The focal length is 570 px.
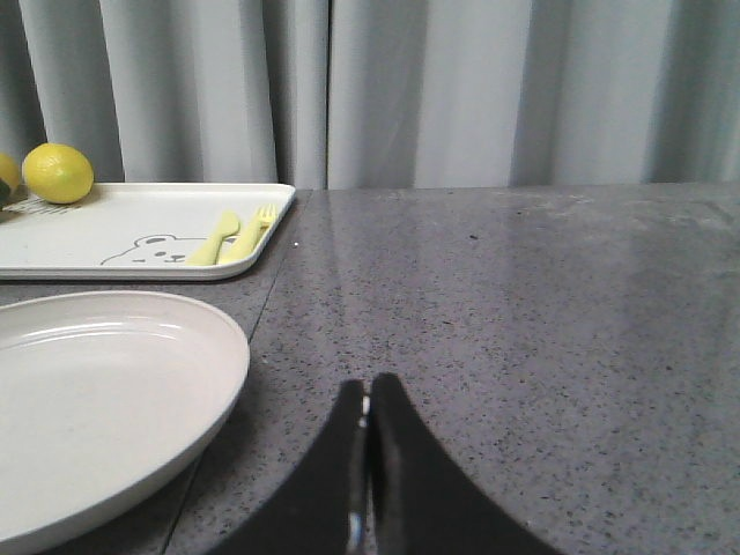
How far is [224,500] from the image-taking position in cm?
23.3

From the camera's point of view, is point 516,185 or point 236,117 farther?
point 516,185

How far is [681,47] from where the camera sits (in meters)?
0.664

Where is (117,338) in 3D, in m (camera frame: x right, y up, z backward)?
(-0.150, -0.045, -0.345)

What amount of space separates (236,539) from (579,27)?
0.721 meters

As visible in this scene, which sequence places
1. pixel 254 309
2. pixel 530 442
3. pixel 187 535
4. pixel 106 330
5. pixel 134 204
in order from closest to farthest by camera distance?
1. pixel 187 535
2. pixel 530 442
3. pixel 106 330
4. pixel 254 309
5. pixel 134 204

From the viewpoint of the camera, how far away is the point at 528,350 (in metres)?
0.339

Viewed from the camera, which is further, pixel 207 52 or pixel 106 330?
pixel 207 52

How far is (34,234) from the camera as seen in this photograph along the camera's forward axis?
1.789ft

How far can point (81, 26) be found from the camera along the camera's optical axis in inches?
27.32

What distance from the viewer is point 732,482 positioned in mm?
238

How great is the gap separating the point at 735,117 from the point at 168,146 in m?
0.694

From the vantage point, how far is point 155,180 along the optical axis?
28.58 inches

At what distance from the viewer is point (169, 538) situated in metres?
0.217

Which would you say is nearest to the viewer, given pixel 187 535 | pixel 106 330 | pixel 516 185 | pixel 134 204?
pixel 187 535

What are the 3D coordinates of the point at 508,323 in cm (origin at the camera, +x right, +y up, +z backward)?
(9.2, -3.9, -37.2)

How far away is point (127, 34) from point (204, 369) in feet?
1.679

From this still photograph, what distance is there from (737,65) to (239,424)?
0.698 m

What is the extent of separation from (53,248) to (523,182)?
1.765ft

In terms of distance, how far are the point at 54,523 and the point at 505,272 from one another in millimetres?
348

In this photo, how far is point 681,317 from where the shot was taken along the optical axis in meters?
0.378

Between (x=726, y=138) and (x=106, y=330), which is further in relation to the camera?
(x=726, y=138)

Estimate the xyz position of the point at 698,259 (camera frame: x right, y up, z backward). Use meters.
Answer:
(0.274, 0.004, -0.474)
